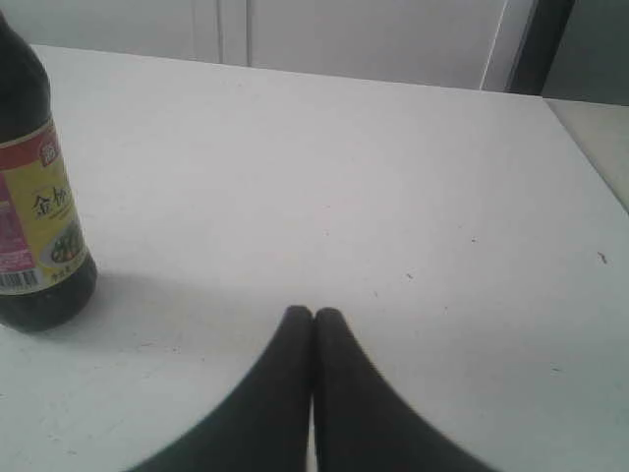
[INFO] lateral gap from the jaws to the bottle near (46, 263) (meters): 0.152 to the left
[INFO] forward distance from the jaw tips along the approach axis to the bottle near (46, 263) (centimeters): 15.7
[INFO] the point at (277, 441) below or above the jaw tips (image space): below
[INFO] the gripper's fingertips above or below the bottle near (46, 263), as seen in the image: below
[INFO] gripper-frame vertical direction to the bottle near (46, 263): down
